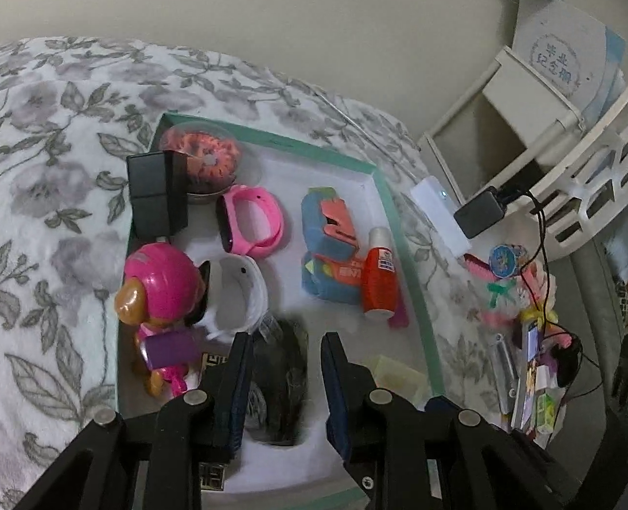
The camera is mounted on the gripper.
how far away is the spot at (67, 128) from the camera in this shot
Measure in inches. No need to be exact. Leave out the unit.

7

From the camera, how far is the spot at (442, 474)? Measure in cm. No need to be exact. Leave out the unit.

6

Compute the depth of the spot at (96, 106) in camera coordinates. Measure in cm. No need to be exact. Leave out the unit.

21

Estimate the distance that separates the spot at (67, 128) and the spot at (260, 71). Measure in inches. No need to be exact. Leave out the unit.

11

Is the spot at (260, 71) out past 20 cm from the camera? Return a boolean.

true

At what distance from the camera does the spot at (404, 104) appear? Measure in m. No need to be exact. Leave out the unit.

0.51

